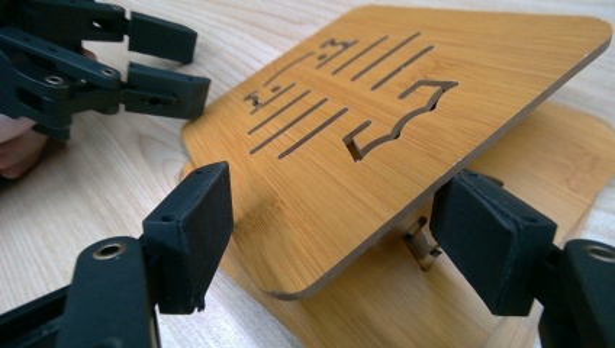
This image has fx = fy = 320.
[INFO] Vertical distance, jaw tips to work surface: 26 millimetres.
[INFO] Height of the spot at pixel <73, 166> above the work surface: 0 millimetres.
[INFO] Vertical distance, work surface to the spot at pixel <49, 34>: 53 millimetres.
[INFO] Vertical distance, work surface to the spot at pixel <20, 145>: 23 millimetres.
